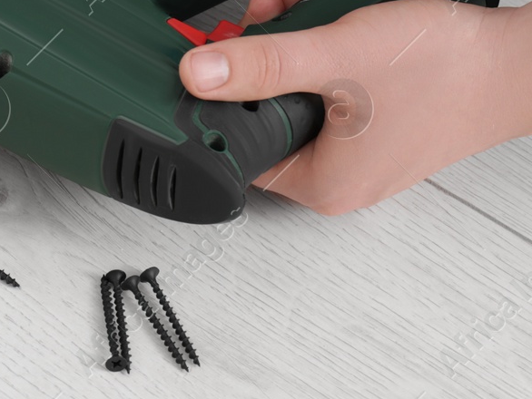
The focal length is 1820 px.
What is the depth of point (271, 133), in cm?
62.8
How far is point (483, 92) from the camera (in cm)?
64.7
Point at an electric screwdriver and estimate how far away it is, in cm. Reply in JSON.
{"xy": [108, 34], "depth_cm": 63.4}
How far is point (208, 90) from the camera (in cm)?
61.3
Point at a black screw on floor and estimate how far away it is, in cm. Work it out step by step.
Position in the image: (120, 315)
Opposite edges: (113, 271), (127, 373)
Apparent size = √((127 - 113)² + (373 - 271)²) = 103 px
Physical size ≈ 3.7 cm
Depth = focal length · physical size / apparent size = 1820 · 3.7 / 103 = 65.4 cm
